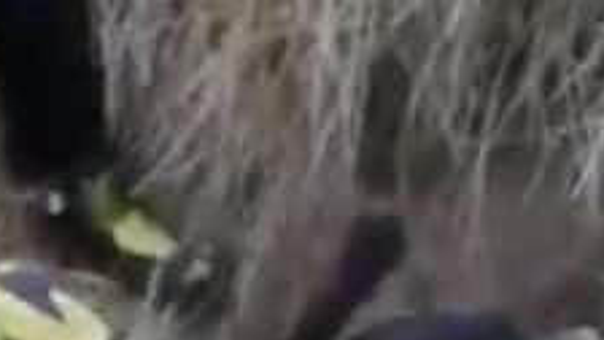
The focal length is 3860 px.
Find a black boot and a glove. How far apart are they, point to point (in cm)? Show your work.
Black boot: pixel (133, 246), depth ≈ 317.2 cm
Glove: pixel (36, 317), depth ≈ 317.9 cm
Difference in the image plane ≈ 9.8 cm
Depth difference = 317.9 − 317.2 = 0.7 cm
Distance = √(difference in the image plane² + depth difference²) = √(9.8² + 0.7²) = 9.8 cm
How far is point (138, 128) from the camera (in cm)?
317.1
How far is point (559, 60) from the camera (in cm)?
312.2
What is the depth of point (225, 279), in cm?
316.5
